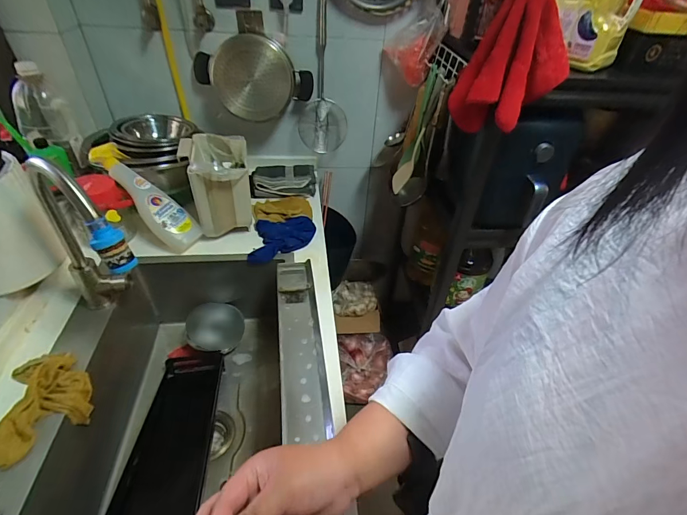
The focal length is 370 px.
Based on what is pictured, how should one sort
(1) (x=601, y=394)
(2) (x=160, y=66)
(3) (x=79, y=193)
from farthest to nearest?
(2) (x=160, y=66) → (3) (x=79, y=193) → (1) (x=601, y=394)

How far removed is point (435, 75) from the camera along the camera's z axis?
1.085m

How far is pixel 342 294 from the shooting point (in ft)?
5.311

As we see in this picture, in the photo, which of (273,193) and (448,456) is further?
(273,193)

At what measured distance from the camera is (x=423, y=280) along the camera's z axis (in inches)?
55.23

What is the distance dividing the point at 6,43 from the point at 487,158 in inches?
43.18

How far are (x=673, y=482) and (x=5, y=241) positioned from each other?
0.846 meters

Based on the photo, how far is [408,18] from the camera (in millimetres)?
1314

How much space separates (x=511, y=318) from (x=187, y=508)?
94.1 centimetres

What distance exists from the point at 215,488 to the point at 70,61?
1.001 meters

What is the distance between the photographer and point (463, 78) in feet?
2.758

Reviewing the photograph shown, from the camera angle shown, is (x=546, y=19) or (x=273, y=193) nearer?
(x=546, y=19)

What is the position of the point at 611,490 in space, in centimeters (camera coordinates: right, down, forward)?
(12.0, 10.4, 16.5)

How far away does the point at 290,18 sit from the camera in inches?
38.01

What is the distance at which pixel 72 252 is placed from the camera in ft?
2.263

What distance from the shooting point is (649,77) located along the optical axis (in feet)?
2.779

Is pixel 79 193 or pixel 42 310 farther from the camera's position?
pixel 42 310

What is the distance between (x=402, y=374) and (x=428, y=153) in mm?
871

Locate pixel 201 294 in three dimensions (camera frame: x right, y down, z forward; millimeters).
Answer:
(-367, 94, 978)

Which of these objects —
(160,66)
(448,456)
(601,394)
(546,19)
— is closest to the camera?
(601,394)

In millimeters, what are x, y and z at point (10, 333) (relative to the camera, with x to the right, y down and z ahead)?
(-604, 138, 697)

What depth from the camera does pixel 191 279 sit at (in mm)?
937

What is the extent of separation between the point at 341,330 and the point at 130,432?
891mm
